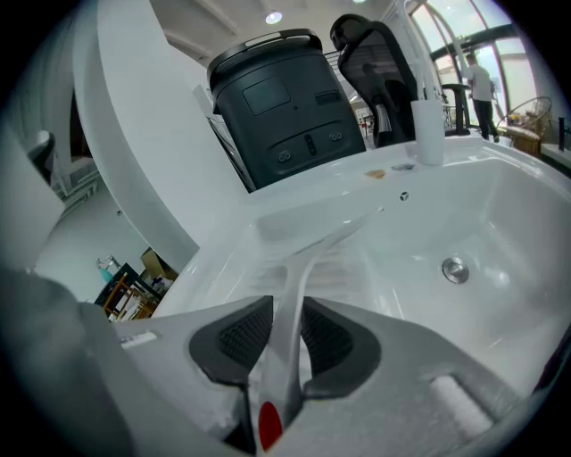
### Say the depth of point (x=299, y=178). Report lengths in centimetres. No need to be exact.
29 cm

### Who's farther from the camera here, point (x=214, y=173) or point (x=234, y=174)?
point (x=234, y=174)

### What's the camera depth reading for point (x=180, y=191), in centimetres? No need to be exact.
20 cm

